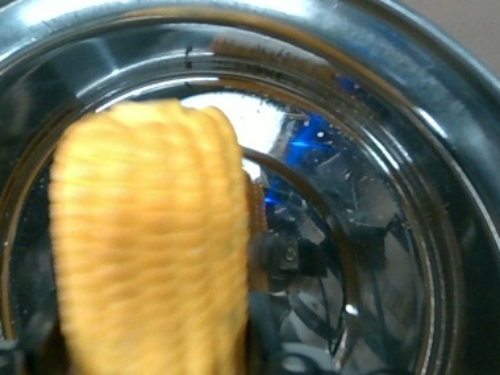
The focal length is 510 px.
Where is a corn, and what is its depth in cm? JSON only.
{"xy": [146, 191], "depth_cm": 11.1}
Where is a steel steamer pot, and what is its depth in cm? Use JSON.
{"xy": [445, 233], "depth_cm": 17.0}
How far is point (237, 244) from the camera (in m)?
0.121
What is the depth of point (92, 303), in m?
0.115
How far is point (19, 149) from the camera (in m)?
0.194
